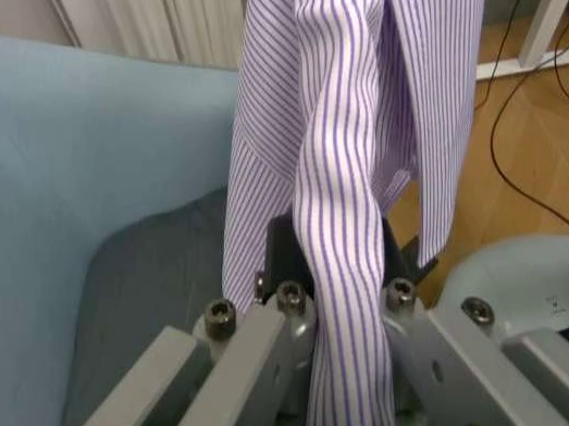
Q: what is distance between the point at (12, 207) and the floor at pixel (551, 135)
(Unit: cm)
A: about 156.0 centimetres
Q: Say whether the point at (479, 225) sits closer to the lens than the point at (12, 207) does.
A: no
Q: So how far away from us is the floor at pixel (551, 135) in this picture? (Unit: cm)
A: about 123.9 centimetres
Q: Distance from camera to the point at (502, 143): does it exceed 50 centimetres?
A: yes
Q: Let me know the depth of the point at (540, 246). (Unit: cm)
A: about 81.2 centimetres
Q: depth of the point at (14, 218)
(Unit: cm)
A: about 57.4 centimetres
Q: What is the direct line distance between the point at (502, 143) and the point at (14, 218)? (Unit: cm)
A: about 140.9 centimetres
